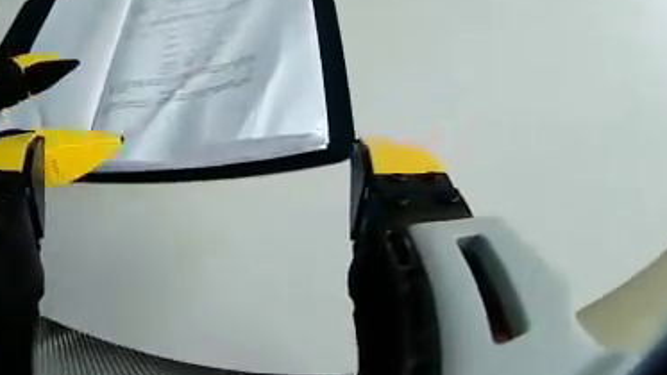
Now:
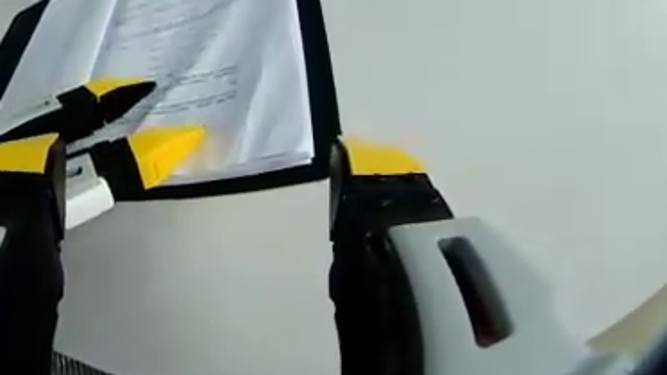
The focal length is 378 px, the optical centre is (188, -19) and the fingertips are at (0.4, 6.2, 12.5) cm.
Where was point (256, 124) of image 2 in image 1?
[273, 110]
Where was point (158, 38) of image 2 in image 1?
[176, 27]
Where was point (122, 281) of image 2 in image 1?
[138, 261]
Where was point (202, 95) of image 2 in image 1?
[221, 82]
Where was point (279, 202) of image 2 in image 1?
[294, 185]
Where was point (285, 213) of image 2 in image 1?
[299, 195]
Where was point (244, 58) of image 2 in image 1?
[261, 49]
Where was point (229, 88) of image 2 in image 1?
[246, 76]
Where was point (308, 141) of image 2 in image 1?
[323, 129]
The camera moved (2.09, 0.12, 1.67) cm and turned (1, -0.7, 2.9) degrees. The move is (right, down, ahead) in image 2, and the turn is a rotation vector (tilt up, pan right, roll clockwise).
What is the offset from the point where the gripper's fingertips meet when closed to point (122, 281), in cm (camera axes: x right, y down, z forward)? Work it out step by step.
Same point in image 1: (138, 261)
Lens distortion: too large to triangulate
Depth by eye ≈ 16.3 cm
Right of the camera ≈ -3.8 cm
Down from the camera ≈ 17.2 cm
Offset = (right, down, depth) - fingertips = (-3.8, 17.2, 16.3) - (0.4, 6.2, 12.5) = (-4.2, 11.0, 3.8) cm
Would closing now pinch that exact spot? no
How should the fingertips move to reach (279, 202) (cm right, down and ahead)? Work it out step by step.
Same point in image 1: (294, 185)
Lens distortion: too large to triangulate
Depth by eye ≈ 15.9 cm
Right of the camera ≈ 4.5 cm
Down from the camera ≈ 10.9 cm
Offset = (right, down, depth) - fingertips = (4.5, 10.9, 15.9) - (0.4, 6.2, 12.5) = (4.1, 4.7, 3.4) cm
Would closing now pinch that exact spot? no
